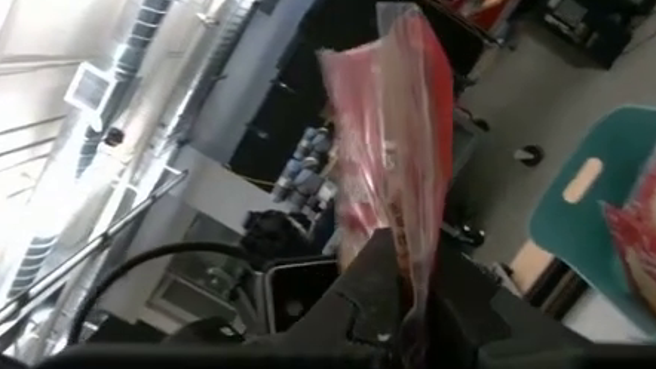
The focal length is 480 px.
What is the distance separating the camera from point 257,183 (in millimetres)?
4824

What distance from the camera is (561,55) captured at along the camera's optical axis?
107.98 inches

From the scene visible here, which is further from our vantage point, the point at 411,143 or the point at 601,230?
the point at 601,230

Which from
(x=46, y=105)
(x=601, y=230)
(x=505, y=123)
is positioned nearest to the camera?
(x=601, y=230)

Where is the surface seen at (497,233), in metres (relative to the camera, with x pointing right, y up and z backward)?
(0.938, -0.269, -2.621)

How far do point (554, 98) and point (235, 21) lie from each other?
2.954 metres

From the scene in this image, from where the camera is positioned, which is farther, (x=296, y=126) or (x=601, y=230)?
(x=296, y=126)

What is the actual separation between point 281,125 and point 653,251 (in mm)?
4324

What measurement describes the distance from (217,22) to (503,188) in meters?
2.948

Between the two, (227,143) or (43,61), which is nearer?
(43,61)

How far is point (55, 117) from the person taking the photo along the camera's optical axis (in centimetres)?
401.8

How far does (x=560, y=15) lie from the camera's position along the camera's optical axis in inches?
95.51

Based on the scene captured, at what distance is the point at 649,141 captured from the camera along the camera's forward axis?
50.1cm

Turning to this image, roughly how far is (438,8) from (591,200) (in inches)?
146.48

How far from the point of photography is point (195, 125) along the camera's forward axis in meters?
4.840

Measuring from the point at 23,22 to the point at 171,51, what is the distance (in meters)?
1.352

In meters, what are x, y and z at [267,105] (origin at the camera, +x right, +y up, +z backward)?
(-0.569, 0.754, -4.606)

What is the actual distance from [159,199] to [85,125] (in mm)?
1239

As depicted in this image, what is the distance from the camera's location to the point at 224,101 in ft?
15.538

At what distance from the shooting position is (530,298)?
0.661 metres

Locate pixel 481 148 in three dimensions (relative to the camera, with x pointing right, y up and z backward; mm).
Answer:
(1133, 263, -3486)

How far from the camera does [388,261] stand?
86 millimetres

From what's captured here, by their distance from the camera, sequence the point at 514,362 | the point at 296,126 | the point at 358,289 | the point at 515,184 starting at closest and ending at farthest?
the point at 514,362 < the point at 358,289 < the point at 515,184 < the point at 296,126
